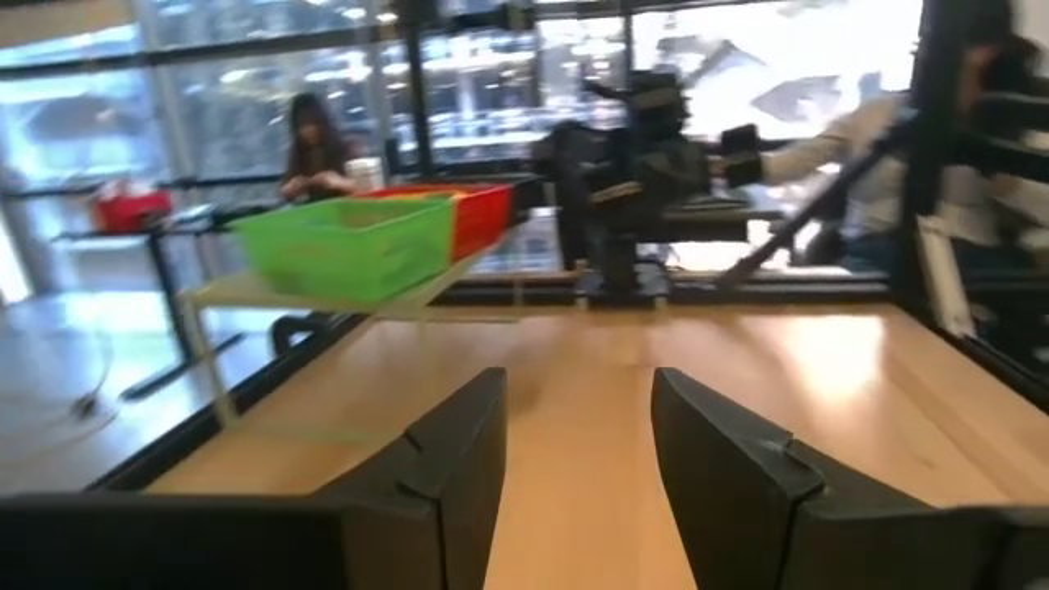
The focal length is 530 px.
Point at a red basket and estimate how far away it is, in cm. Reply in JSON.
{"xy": [482, 205], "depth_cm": 50.2}
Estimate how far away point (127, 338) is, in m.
3.195
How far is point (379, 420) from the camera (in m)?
0.496
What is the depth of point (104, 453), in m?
2.119
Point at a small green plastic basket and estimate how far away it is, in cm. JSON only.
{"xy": [348, 251], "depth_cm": 37.7}
